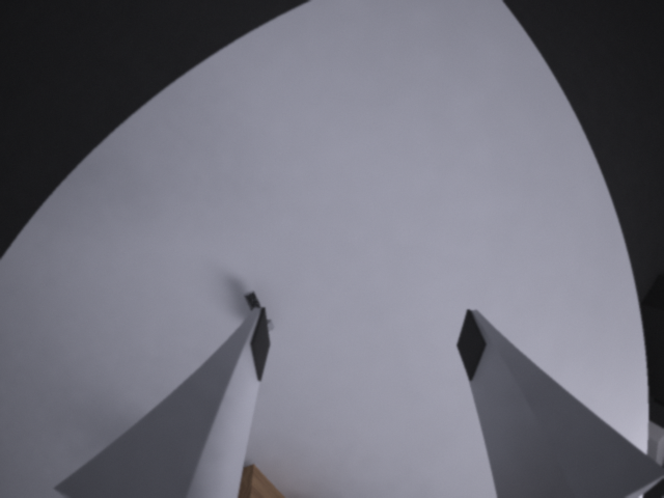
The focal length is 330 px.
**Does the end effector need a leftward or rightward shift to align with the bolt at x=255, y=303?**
Left, no doubt.

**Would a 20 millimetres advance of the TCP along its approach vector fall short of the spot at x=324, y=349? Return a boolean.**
true

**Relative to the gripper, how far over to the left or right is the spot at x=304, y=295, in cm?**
My estimate is 2.8 centimetres to the left.

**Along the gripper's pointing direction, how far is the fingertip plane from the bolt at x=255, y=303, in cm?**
Something like 3.6 centimetres.

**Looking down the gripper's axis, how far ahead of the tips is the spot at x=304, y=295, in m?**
0.047 metres in the pointing direction.

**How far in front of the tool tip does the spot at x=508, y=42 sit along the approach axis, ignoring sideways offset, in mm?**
Close to 124 millimetres.

